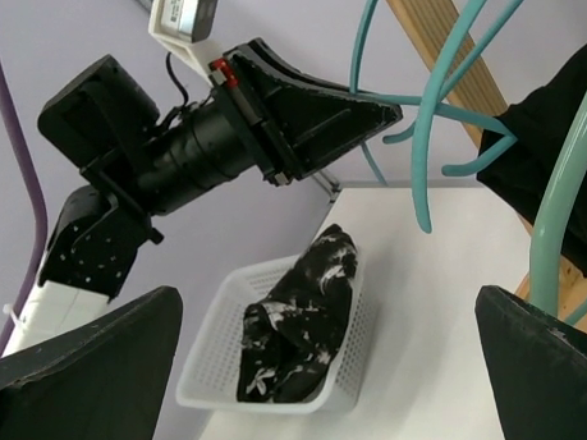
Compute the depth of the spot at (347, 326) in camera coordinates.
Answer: Roughly 65.7 cm.
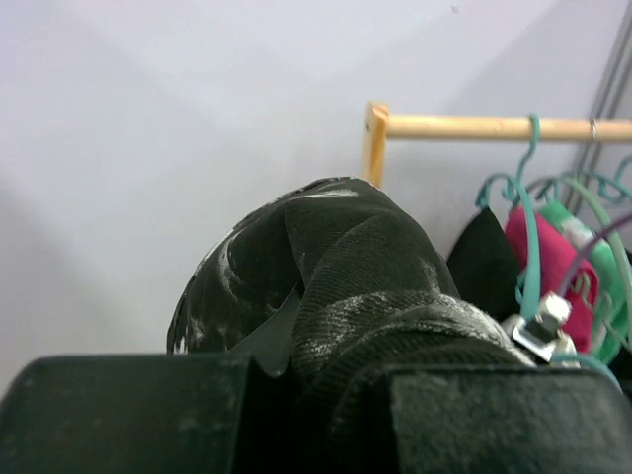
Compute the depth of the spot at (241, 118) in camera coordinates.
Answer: Roughly 57.9 cm.
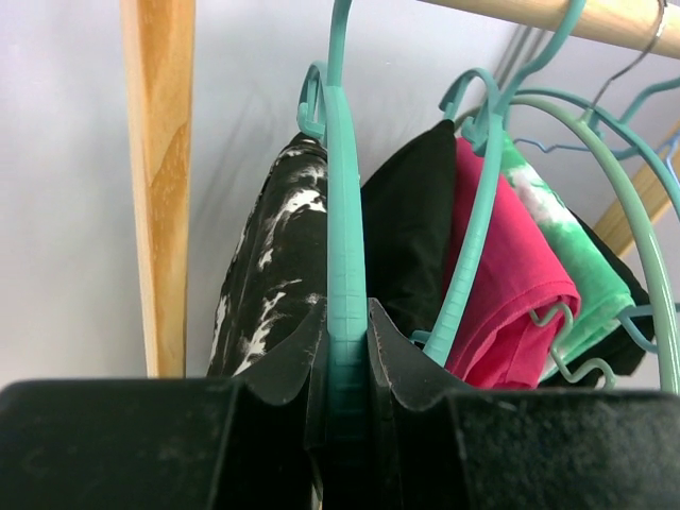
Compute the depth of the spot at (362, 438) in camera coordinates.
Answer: Roughly 9.7 cm.
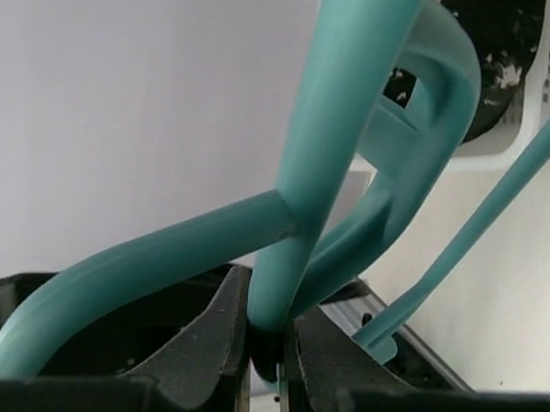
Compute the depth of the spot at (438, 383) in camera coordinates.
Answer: Roughly 58.1 cm.
